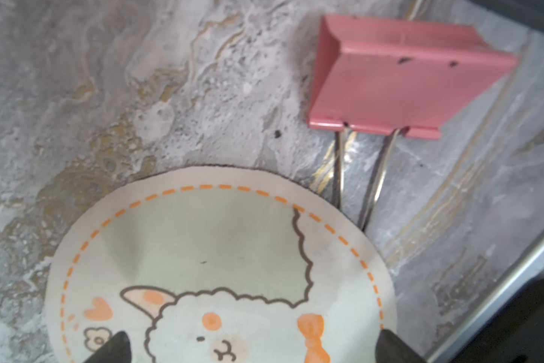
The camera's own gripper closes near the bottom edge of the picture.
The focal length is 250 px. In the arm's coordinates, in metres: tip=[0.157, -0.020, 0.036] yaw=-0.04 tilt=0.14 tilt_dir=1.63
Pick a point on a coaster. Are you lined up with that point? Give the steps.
Coaster: pixel (211, 260)
Spot straight below the gripper: (260, 294)
Error right in the image ~ -0.023 m
Error up in the image ~ 0.017 m
Image right, in the arm's axes = (cos(yaw), sin(yaw)) = (cos(-0.04), sin(-0.04)) = (0.999, -0.040)
Image up, in the arm's axes = (-sin(yaw), cos(yaw)) = (0.040, 0.999)
Move = error right * image right + error up * image up = -0.023 * (0.999, -0.040) + 0.017 * (0.040, 0.999) = (-0.022, 0.018) m
Goal = tip + move = (0.157, -0.020) + (-0.022, 0.018) = (0.135, -0.002) m
Length of the move = sqrt((-0.022)**2 + 0.018**2) = 0.028 m
Lined up (within 0.02 m)? 0.028 >= 0.02, so no
